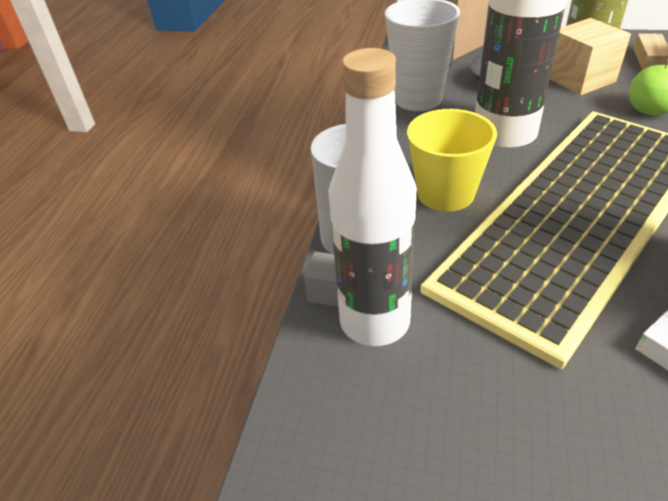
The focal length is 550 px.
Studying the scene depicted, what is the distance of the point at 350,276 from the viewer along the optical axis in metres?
0.406

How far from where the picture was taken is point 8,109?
7.235ft

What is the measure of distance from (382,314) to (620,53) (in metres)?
0.530

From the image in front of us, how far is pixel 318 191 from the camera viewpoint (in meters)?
0.496

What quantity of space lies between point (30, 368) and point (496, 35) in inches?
47.94

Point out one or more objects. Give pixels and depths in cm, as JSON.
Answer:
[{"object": "cup", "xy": [449, 172], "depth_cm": 52.6}, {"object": "keyboard", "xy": [562, 239], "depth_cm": 50.9}, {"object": "block", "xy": [652, 50], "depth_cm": 75.2}]

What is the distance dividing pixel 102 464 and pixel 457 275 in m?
0.922

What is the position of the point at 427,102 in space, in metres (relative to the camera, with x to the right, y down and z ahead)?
(0.120, -0.190, 0.711)

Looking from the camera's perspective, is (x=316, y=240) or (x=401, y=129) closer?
(x=316, y=240)

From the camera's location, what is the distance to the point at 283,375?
43.9 centimetres

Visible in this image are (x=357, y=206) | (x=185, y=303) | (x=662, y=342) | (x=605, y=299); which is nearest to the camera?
(x=357, y=206)

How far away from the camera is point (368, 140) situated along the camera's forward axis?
33.6 centimetres

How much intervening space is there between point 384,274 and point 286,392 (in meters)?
0.122

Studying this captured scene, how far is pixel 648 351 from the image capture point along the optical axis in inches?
16.74

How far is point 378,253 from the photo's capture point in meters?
0.381

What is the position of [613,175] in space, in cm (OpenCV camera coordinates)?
(28.7, -7.7, 56.9)

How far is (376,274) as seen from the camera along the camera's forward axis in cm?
39.5

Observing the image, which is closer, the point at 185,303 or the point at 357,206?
the point at 357,206
